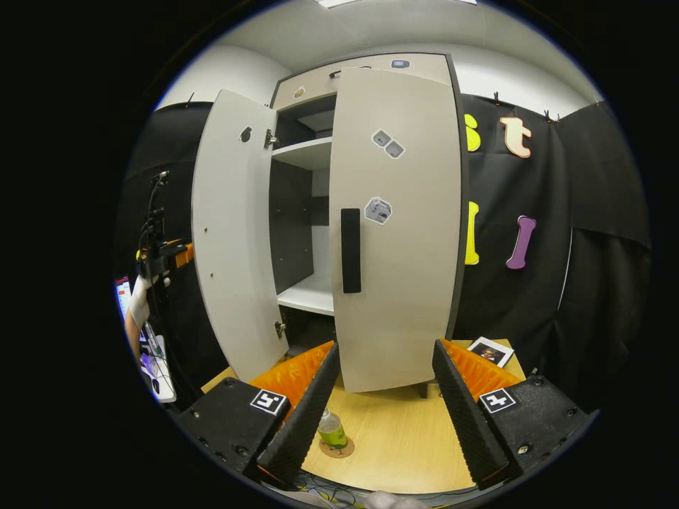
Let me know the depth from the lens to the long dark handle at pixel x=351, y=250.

~0.353 m

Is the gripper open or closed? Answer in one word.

Open

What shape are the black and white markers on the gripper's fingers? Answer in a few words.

Square, with a white border

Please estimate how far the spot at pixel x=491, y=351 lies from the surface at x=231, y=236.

~0.856 m

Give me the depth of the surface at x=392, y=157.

~0.339 m

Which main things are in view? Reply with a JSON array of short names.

["cabinet", "cabinet doors", "shelves", "stickers", "black curtain", "decorative letters", "table", "bottle", "picture", "gripper fingers"]

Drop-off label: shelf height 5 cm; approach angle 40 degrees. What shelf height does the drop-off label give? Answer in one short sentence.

The label gives a shelf height of 5 cm.

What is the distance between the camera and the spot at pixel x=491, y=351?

~0.502 m

